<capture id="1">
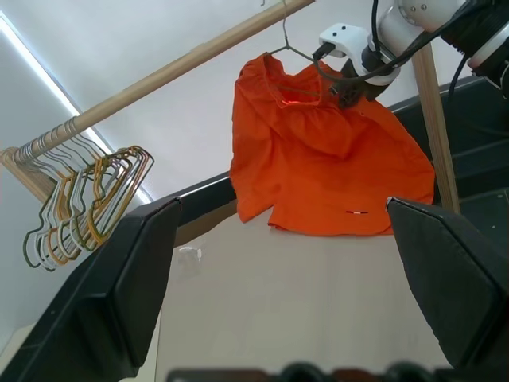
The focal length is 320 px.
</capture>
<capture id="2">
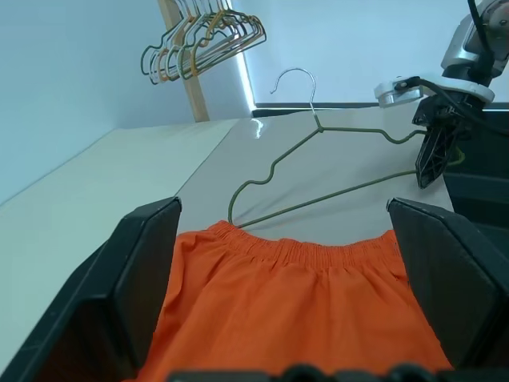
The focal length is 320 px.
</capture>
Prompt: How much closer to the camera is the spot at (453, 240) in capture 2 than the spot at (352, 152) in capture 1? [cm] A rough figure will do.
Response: 49 cm

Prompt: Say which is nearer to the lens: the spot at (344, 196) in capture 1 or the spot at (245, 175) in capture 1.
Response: the spot at (344, 196) in capture 1

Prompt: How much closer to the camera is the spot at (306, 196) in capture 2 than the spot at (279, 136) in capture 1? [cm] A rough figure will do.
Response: 17 cm

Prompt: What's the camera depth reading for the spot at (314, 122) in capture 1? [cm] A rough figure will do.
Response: around 57 cm

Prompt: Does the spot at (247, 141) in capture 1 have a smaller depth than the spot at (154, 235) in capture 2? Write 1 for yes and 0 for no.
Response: 0

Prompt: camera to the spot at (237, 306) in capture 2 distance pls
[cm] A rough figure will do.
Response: around 29 cm

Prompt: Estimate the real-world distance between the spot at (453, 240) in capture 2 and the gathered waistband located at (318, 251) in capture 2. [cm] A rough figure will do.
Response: around 27 cm

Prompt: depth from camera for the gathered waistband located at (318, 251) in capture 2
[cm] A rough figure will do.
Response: around 33 cm

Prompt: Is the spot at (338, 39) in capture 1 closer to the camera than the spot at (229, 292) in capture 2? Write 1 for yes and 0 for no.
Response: 0

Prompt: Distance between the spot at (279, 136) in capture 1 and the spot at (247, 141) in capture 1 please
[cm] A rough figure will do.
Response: around 6 cm

